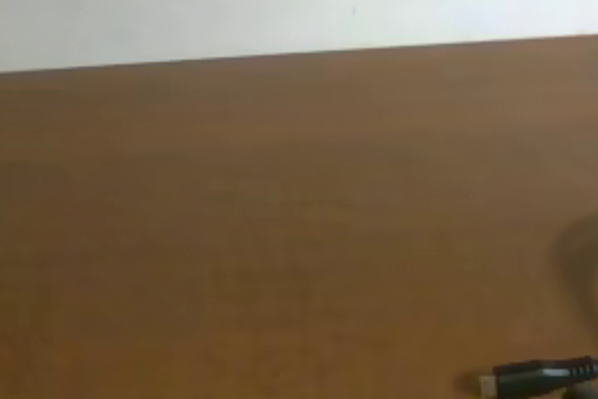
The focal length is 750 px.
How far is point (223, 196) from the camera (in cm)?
44.6
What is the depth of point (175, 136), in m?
0.513
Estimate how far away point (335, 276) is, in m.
0.377
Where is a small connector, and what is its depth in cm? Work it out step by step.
Position in the image: (530, 379)
Edge pixels: (482, 387), (595, 368)
Apparent span = √((595 - 482)² + (387 - 368)²) = 115 px
True span ≈ 4.7 cm
Depth = focal length · true span / apparent span = 750 · 4.7 / 115 = 30.7 cm
